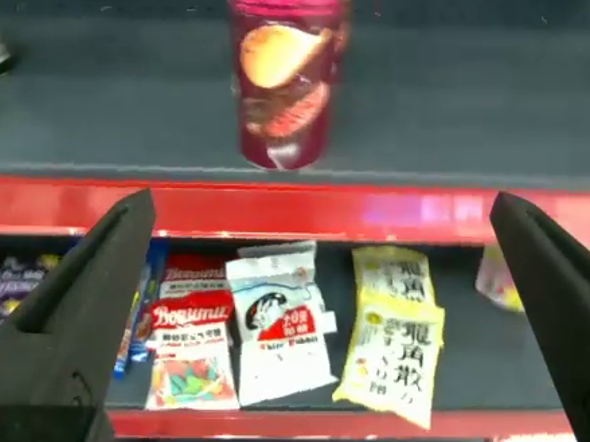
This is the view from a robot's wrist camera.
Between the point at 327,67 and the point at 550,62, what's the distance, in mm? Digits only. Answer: 342
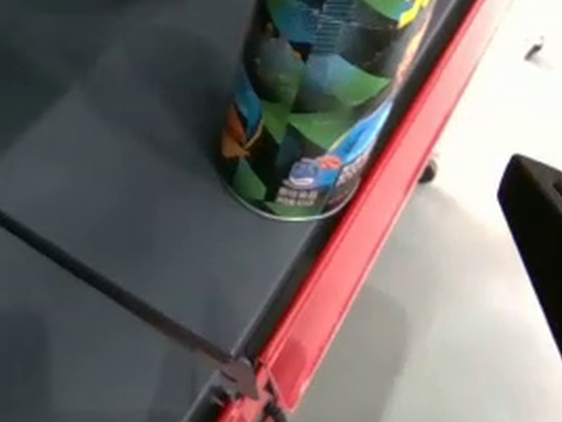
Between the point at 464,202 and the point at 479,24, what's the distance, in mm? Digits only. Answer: 1164
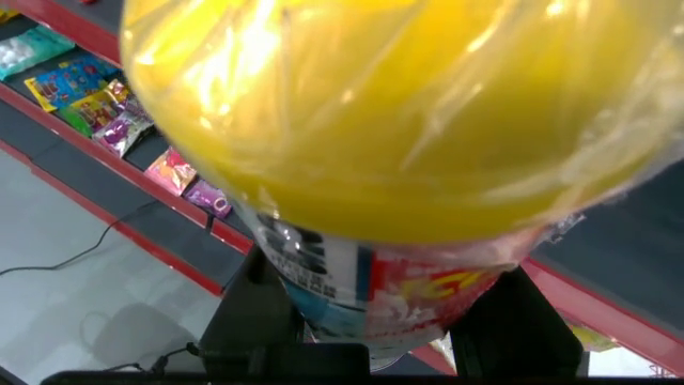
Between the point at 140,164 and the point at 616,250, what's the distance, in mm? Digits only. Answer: 946
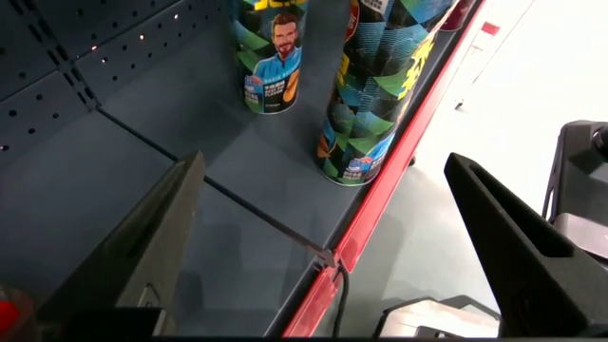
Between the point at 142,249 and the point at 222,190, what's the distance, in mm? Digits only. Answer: 227
